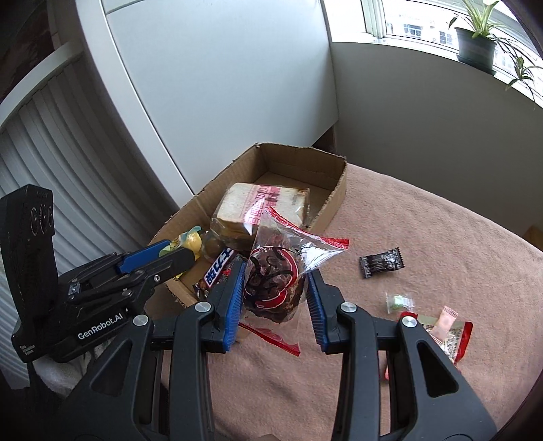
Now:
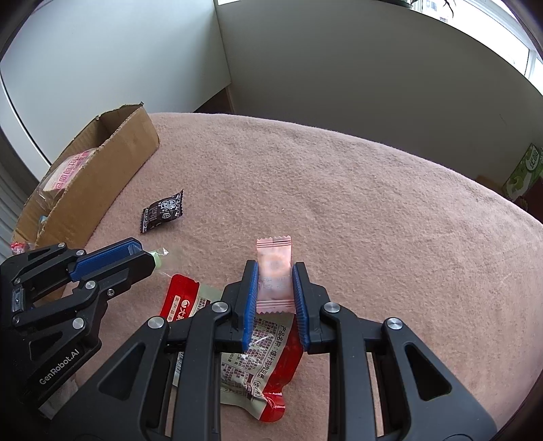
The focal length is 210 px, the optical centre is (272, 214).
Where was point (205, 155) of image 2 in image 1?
[396, 217]
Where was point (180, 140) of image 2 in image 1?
[367, 197]
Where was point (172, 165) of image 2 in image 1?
[371, 220]
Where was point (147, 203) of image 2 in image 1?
[362, 252]
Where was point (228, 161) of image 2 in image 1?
[416, 227]
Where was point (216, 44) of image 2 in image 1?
[330, 82]
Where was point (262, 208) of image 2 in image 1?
[444, 265]
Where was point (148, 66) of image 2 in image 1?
[283, 97]
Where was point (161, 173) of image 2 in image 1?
[363, 226]
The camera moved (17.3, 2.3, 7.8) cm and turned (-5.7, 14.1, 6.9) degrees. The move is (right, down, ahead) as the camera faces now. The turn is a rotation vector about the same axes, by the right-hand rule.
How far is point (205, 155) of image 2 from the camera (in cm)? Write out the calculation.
Same point in image 1: (396, 217)
Lens distortion: too large to triangulate
Depth ~ 20.8 cm
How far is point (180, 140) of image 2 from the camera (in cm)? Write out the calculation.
Same point in image 1: (367, 197)
Lens distortion: too large to triangulate
Depth ~ 22.8 cm
